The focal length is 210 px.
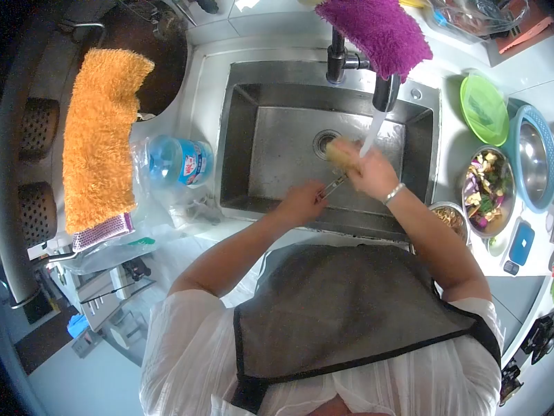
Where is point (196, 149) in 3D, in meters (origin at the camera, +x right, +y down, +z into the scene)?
(-0.197, -0.143, 0.479)

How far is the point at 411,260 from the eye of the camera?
0.31 m

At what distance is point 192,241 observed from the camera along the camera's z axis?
1.74 metres

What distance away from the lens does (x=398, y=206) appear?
0.34 meters

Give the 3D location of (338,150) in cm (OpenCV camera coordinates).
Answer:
(12.4, -11.9, 40.8)

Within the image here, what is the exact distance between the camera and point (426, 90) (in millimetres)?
411

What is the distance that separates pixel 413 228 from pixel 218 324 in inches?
13.50

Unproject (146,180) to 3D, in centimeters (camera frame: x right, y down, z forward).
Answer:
(-18.2, -3.9, 25.4)

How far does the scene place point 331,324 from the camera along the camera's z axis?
199 millimetres

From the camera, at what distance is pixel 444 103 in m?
0.40

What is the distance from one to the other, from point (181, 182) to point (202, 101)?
0.908 ft

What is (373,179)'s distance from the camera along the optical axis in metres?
0.37

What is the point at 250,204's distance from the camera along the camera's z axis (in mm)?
787

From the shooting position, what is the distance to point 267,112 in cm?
73.5
